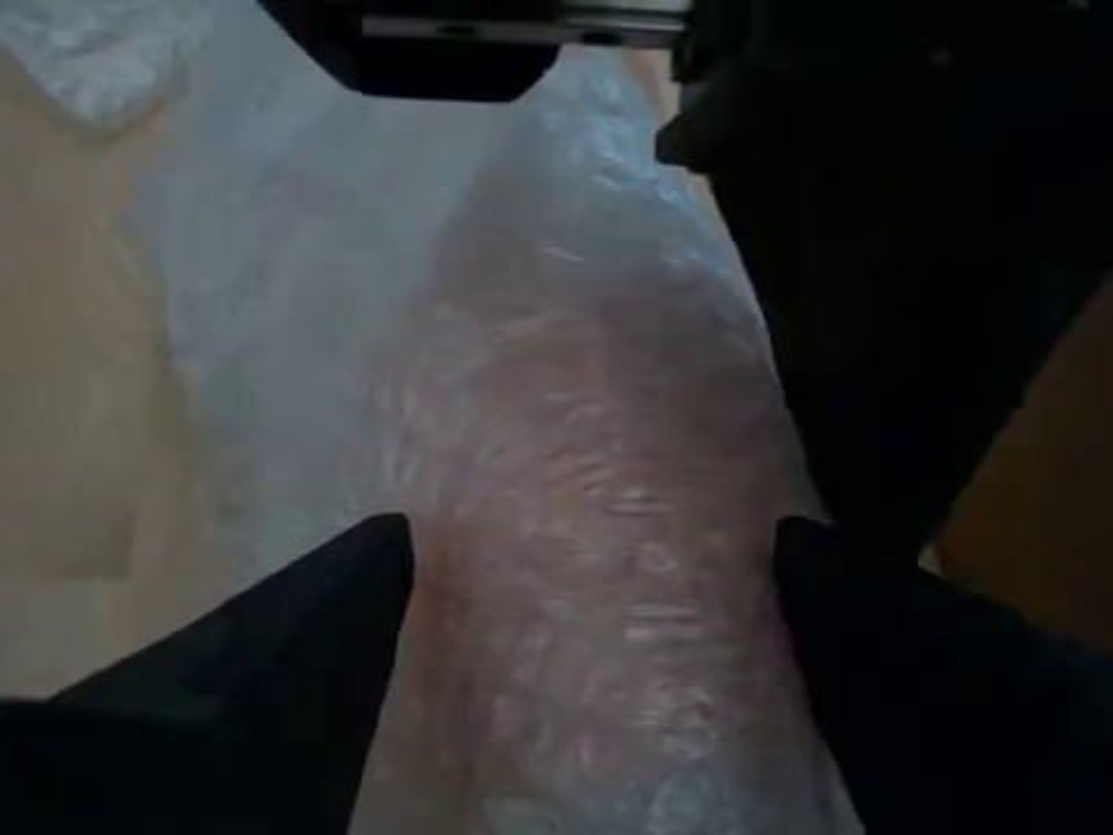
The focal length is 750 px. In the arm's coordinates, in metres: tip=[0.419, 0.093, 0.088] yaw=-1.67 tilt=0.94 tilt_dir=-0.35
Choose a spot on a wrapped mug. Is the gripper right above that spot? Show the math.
Wrapped mug: pixel (578, 485)
Where the gripper would land: (580, 551)
Gap right in the image ~ 0.000 m
Gap up in the image ~ 0.011 m
Image right, in the arm's axes = (cos(yaw), sin(yaw)) = (cos(-1.67), sin(-1.67)) = (-0.099, -0.995)
Image up, in the arm's axes = (-sin(yaw), cos(yaw)) = (0.995, -0.099)
Move = gap right * image right + gap up * image up = 0.000 * (-0.099, -0.995) + 0.011 * (0.995, -0.099) = (0.011, -0.001) m
Goal = tip + move = (0.419, 0.093) + (0.011, -0.001) = (0.430, 0.092) m
Length of the move = sqrt(0.011**2 + (-0.001)**2) = 0.011 m
Lined up (within 0.02 m)? 0.011 < 0.02, so yes
